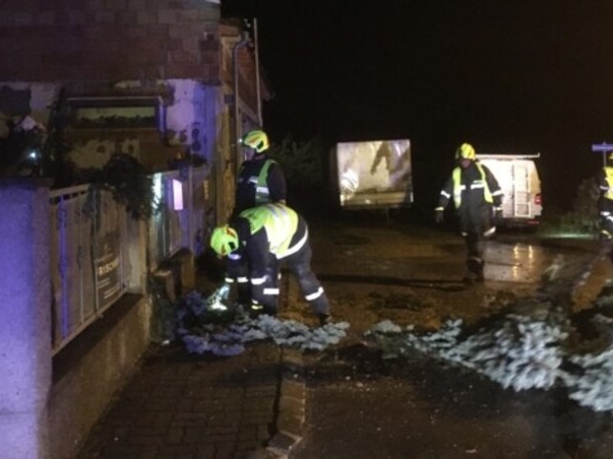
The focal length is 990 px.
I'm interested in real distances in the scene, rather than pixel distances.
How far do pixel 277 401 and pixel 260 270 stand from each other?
2.13m

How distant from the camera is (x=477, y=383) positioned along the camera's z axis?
744cm

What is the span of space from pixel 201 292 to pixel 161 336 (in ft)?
4.80

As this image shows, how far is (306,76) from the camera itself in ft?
159

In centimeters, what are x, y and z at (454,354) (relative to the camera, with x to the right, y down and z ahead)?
(117, 99, 785)

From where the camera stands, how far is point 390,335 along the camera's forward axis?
28.5ft

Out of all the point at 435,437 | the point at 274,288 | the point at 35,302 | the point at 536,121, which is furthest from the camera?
the point at 536,121

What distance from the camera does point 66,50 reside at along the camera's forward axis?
15408 mm

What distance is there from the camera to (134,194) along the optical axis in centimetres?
816

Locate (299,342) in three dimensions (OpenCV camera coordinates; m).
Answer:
(-0.06, 0.97, 8.48)

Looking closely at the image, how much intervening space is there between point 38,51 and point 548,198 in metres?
21.2

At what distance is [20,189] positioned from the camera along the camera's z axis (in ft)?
17.0

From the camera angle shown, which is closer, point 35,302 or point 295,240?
point 35,302

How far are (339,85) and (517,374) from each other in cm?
4317

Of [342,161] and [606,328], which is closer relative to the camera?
[606,328]

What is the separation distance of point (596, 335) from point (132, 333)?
12.2ft

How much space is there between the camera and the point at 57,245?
6081mm

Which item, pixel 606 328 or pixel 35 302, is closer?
pixel 35 302

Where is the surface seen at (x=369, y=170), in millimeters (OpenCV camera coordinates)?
(1738, -1641, 27350)

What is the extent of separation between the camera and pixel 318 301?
9379mm

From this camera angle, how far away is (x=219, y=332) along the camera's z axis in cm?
871

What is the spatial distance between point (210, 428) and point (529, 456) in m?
1.97

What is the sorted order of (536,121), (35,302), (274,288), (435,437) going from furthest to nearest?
(536,121) → (274,288) → (435,437) → (35,302)
